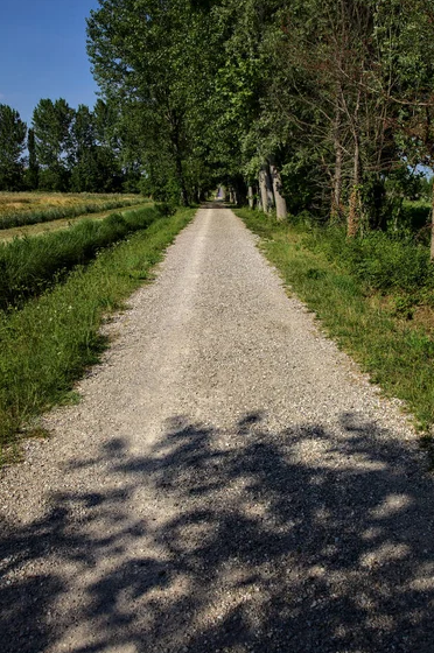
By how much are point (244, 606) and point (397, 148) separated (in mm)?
14045

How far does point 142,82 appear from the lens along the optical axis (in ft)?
108

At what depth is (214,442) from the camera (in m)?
4.37

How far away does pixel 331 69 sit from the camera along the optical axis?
11.4 metres

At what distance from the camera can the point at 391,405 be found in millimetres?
4897

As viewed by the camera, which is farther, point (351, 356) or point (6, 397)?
point (351, 356)

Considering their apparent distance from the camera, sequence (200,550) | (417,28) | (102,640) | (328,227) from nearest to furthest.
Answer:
(102,640)
(200,550)
(417,28)
(328,227)

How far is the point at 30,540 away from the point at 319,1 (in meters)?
15.0

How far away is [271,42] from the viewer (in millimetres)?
15528

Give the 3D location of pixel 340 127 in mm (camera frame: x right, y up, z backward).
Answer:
(3731, 6033, -13599)

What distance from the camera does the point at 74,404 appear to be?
209 inches

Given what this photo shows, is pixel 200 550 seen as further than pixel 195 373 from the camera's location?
No

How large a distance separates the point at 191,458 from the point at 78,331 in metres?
3.86

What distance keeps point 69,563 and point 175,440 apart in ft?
5.20

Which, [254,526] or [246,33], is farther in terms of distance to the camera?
[246,33]

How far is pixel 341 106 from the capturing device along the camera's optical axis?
13.1 metres

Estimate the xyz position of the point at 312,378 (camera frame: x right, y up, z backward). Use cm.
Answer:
(119, -65, -568)

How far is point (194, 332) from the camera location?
7.51 metres

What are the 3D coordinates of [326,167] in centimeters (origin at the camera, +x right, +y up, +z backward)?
(388, 567, -1598)

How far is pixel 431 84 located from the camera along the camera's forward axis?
11.3m

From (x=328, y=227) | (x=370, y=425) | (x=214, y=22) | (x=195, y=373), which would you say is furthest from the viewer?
(x=214, y=22)

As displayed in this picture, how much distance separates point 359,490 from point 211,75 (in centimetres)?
2166

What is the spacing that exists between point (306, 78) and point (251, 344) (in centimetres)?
1164
